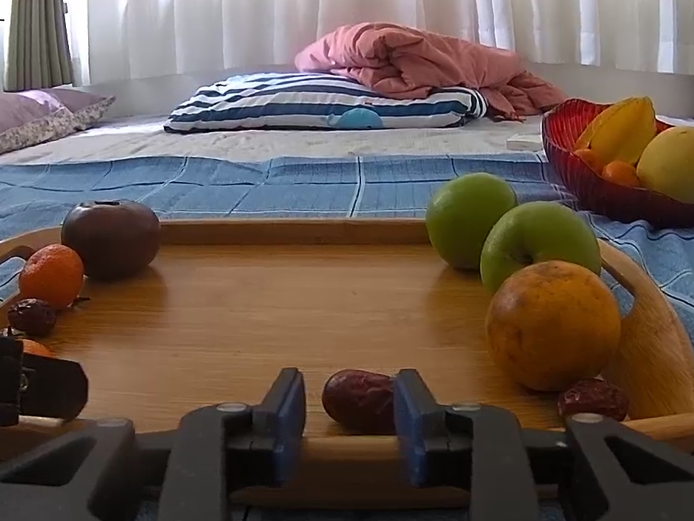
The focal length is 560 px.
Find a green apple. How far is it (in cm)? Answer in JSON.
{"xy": [462, 212], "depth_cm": 31.3}
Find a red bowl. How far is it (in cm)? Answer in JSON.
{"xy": [606, 199], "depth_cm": 46.2}
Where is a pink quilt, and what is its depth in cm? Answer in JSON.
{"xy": [396, 61], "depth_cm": 113.1}
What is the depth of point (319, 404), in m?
0.20
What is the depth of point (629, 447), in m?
0.08
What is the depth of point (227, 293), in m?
0.30
